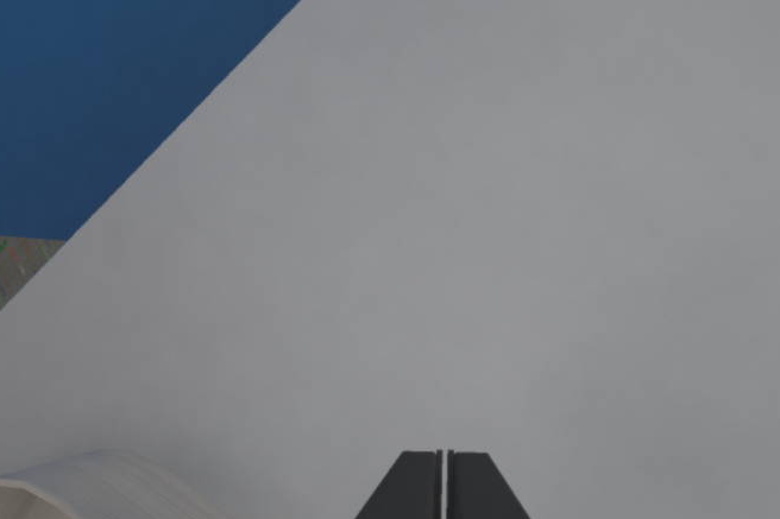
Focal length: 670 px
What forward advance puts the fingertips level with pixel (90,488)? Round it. 7 centimeters.
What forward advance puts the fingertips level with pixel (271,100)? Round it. 13 centimeters.
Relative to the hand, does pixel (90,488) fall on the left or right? Left.
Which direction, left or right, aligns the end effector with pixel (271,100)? Left.
